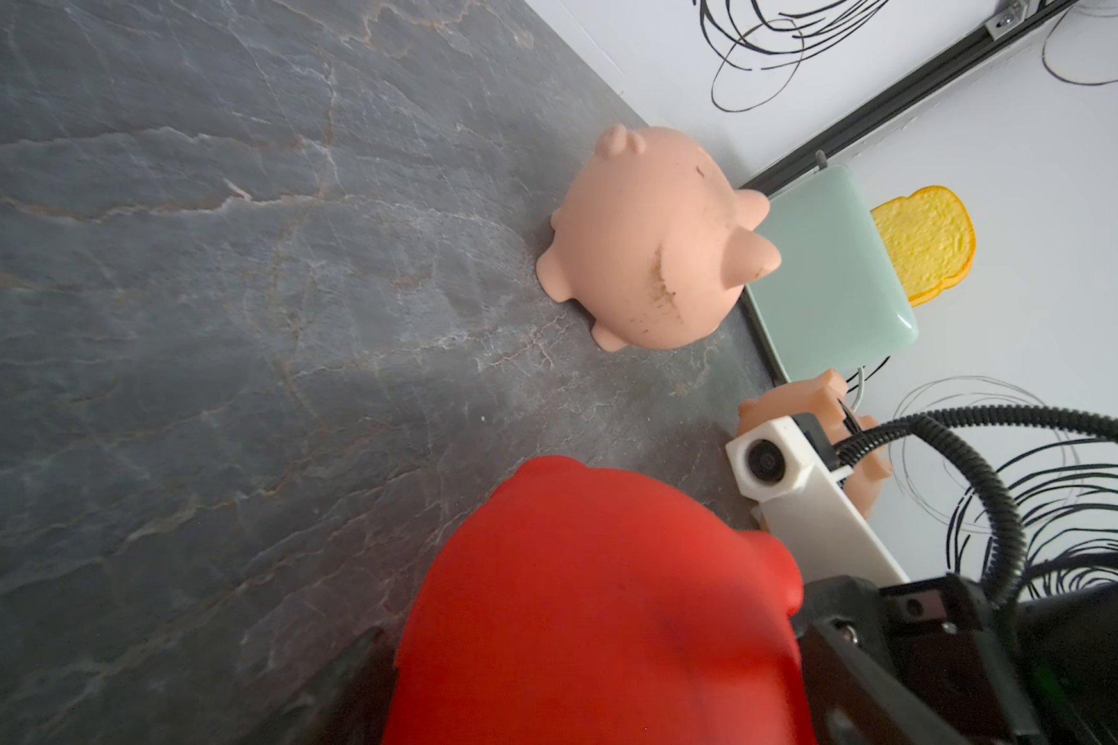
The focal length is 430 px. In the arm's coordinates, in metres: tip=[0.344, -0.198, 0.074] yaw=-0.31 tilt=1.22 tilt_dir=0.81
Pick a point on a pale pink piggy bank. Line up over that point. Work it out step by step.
Pale pink piggy bank: at (655, 252)
Where the gripper would land: (594, 632)
Gap right in the picture: about 0.051 m
Gap up in the picture: about 0.155 m
Picture right, in the arm's axes = (cos(yaw), sin(yaw)) = (cos(-0.31), sin(-0.31)) = (0.952, -0.305)
Picture up, in the arm's axes = (-sin(yaw), cos(yaw)) = (0.305, 0.952)
Move = gap right * picture right + gap up * picture up = 0.051 * (0.952, -0.305) + 0.155 * (0.305, 0.952) = (0.096, 0.132) m
Goal = tip + move = (0.344, -0.198) + (0.096, 0.132) = (0.440, -0.066) m
Length of the move = sqrt(0.096^2 + 0.132^2) = 0.163 m
Already lined up (within 0.02 m)? 0.163 >= 0.02, so no
